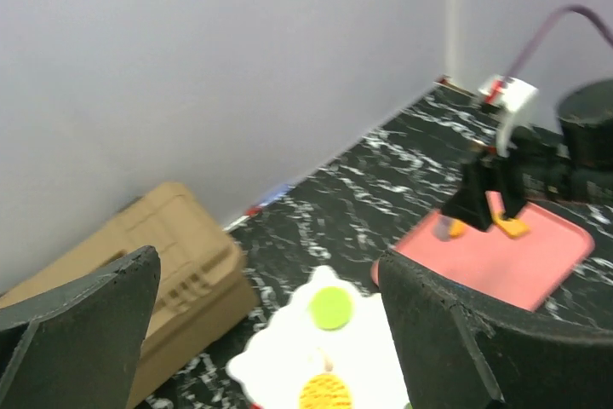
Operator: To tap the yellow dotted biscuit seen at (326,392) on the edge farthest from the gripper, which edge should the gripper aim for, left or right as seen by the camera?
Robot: right
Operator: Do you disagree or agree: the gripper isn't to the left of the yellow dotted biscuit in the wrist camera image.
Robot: disagree
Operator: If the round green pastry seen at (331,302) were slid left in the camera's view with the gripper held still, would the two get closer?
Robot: yes
